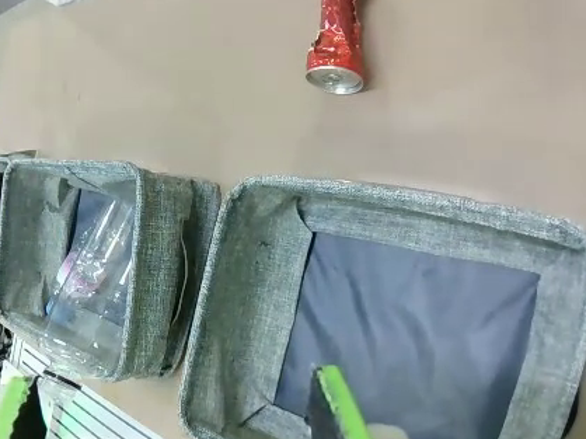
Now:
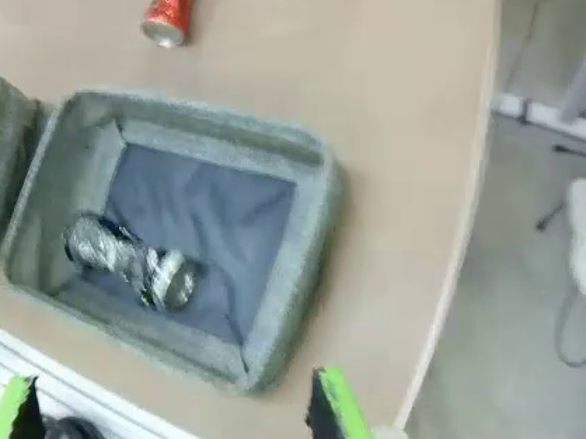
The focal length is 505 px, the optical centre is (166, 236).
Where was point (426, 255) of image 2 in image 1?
out of view
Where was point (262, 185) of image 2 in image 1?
[495, 279]
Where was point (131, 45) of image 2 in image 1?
[294, 95]
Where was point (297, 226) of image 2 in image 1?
[544, 333]
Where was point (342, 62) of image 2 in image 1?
[566, 92]
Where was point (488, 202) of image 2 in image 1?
out of view
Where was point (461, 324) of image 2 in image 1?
out of view
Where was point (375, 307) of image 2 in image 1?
out of view
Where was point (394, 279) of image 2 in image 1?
out of view
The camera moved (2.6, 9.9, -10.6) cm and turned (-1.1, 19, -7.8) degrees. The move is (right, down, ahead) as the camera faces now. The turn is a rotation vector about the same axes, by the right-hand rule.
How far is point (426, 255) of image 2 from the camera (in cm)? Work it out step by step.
Match in image 1: out of view, so can't triangulate
Estimated depth ≈ 40.8 cm
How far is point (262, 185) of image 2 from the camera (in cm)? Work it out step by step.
Match in image 1: (495, 279)
Lens distortion: too large to triangulate
Estimated depth ≈ 48.0 cm
